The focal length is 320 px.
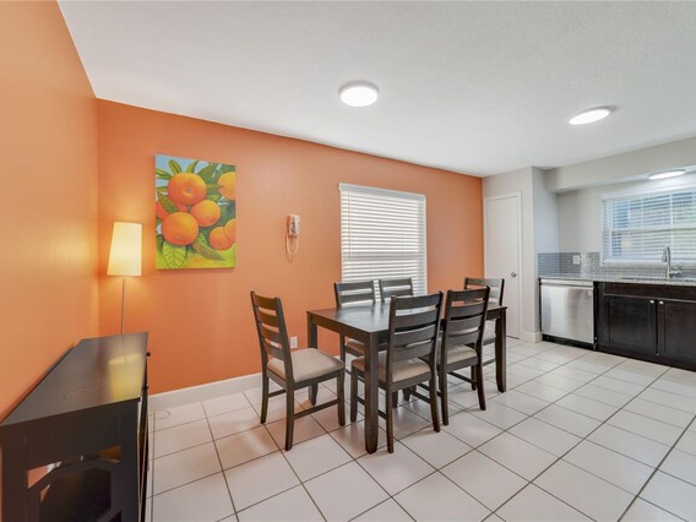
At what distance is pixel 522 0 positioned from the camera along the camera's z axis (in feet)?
4.92

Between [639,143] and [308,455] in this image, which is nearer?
[308,455]

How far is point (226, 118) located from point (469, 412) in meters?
3.12

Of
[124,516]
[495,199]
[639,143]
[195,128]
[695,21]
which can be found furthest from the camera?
[495,199]

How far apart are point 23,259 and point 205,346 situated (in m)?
1.74

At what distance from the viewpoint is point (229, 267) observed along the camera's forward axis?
292cm

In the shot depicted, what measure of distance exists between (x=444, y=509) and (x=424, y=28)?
8.00 ft

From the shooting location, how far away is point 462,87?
2.28 metres

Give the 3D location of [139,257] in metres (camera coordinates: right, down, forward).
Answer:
(-1.46, -0.02, 2.32)

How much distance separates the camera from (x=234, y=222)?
2.93 meters

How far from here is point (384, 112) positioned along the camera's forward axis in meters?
2.69

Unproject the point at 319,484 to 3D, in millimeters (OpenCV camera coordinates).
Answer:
(-152, 1210, 1755)

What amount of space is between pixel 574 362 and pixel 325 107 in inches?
146

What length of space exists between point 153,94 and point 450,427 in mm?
3209

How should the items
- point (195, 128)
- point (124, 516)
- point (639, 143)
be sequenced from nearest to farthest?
point (124, 516) < point (195, 128) < point (639, 143)

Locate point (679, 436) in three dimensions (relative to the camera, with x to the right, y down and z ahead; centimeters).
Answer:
(218, 116, 205)

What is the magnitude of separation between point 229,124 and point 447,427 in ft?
9.97

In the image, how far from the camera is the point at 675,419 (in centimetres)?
226

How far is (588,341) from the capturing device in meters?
3.88

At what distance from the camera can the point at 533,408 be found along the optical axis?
2.49 metres

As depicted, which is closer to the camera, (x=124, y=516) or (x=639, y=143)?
(x=124, y=516)

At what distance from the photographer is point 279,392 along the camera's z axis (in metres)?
2.29
